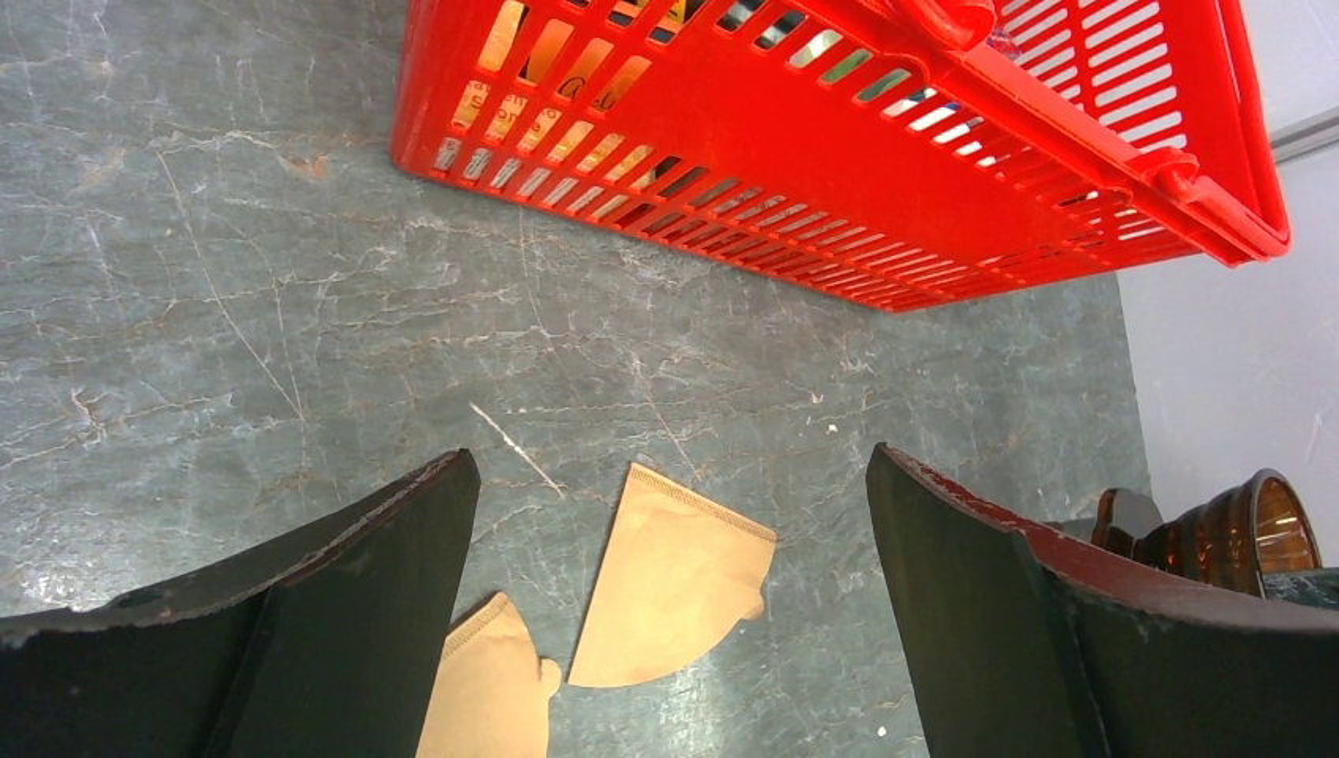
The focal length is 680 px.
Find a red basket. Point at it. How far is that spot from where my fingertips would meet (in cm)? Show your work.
Where the fingertips would meet: at (672, 466), depth ≈ 14.9 cm
Red basket: at (815, 141), depth ≈ 28.6 cm
Forward = object depth - fingertip depth = 28.6 - 14.9 = 13.7 cm
Right of the fingertips ≈ 5.8 cm
Down from the fingertips ≈ -11.9 cm
Straight-line distance = sqrt(forward^2 + right^2 + down^2) = sqrt(13.7^2 + 5.8^2 + (-11.9)^2) = 19.1 cm
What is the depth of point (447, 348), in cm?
34.0
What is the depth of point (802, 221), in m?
0.370
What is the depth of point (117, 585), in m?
0.252
